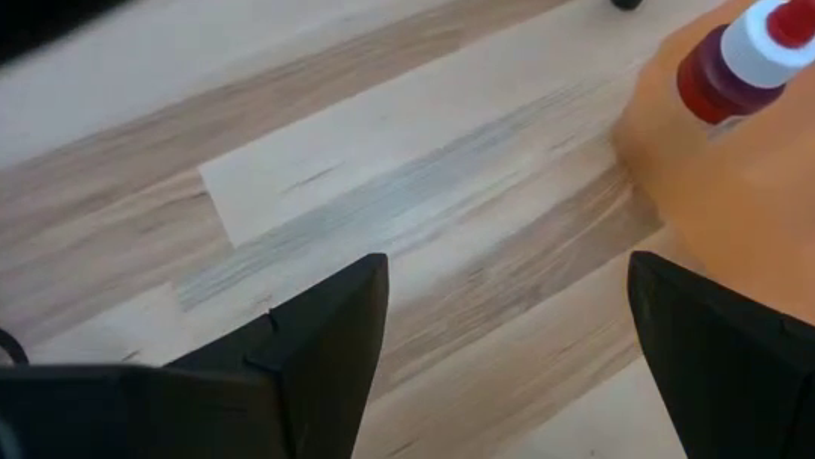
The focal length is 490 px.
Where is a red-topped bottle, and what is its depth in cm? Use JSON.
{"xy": [738, 68], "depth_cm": 18.0}
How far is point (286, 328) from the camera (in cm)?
7.0
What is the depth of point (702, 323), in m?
0.08
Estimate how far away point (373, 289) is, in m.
0.09
